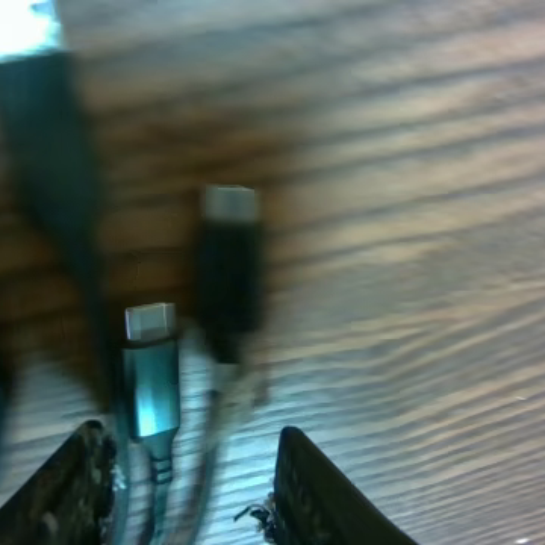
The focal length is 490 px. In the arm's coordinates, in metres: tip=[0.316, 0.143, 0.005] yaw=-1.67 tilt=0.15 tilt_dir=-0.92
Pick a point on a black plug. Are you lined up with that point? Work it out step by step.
Black plug: at (230, 265)
Where the gripper would land: (194, 412)
Gap right in the picture ~ 0.008 m
Gap up in the picture ~ 0.034 m
Picture right, in the arm's axes = (cos(yaw), sin(yaw)) = (cos(-1.67), sin(-1.67)) = (-0.099, -0.995)
Picture up, in the arm's axes = (-sin(yaw), cos(yaw)) = (0.995, -0.099)
Move = gap right * picture right + gap up * picture up = 0.008 * (-0.099, -0.995) + 0.034 * (0.995, -0.099) = (0.033, -0.011) m
Target = tip + move = (0.316, 0.143) + (0.033, -0.011) = (0.349, 0.132) m
Distance to move = sqrt(0.033**2 + (-0.011)**2) = 0.035 m
Lined up (within 0.02 m)? 0.035 >= 0.02, so no
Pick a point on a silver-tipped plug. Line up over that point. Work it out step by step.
Silver-tipped plug: at (150, 371)
Where the gripper would land: (194, 412)
Gap right in the picture ~ -0.008 m
Gap up in the picture ~ 0.013 m
Picture right, in the arm's axes = (cos(yaw), sin(yaw)) = (cos(-1.67), sin(-1.67)) = (-0.099, -0.995)
Picture up, in the arm's axes = (-sin(yaw), cos(yaw)) = (0.995, -0.099)
Move = gap right * picture right + gap up * picture up = -0.008 * (-0.099, -0.995) + 0.013 * (0.995, -0.099) = (0.014, 0.007) m
Target = tip + move = (0.316, 0.143) + (0.014, 0.007) = (0.330, 0.150) m
Distance to move = sqrt(0.014**2 + 0.007**2) = 0.016 m
Already lined up (within 0.02 m)? 0.016 < 0.02, so yes
